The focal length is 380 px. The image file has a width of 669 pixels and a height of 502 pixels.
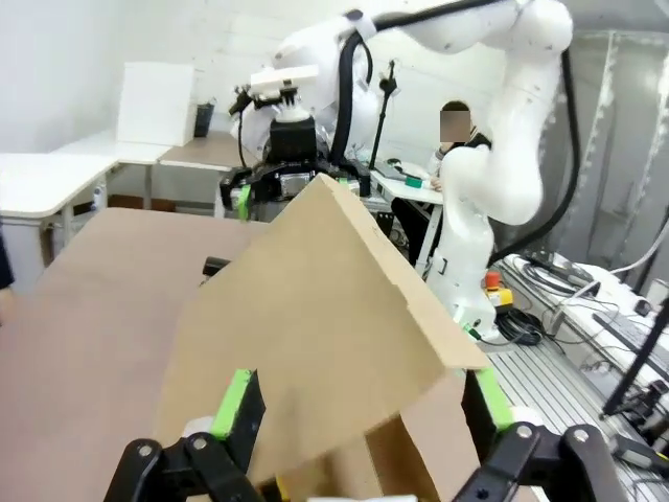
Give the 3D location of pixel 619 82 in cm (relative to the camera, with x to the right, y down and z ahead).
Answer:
(212.1, -130.3, 203.6)

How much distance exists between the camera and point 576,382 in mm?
702

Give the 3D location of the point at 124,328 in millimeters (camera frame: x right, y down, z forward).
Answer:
(-255, 87, 405)

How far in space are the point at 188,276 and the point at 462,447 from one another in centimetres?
43.9

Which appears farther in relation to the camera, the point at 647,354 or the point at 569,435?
the point at 647,354

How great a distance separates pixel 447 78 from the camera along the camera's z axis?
3.140m

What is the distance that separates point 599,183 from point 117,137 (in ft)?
10.496

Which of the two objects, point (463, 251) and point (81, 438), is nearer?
point (81, 438)

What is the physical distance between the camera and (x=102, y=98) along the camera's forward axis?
89.63 inches

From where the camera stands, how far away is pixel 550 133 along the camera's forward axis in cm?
267.8

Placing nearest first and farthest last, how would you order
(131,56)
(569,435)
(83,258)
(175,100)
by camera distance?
(569,435) → (83,258) → (175,100) → (131,56)

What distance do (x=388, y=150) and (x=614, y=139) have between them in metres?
1.948

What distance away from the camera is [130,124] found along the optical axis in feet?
5.345

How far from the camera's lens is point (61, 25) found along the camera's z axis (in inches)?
57.92

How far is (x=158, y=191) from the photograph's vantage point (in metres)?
2.762

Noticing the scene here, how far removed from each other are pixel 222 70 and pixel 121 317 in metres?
2.681

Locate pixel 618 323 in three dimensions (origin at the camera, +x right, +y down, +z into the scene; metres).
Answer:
(0.705, 0.167, 0.748)

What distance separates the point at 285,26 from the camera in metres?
2.527

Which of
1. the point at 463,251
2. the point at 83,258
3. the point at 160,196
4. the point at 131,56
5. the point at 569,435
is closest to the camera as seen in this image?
the point at 569,435

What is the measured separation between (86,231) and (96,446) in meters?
0.472

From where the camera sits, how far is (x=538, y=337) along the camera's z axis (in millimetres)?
825

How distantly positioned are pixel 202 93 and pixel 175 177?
683mm
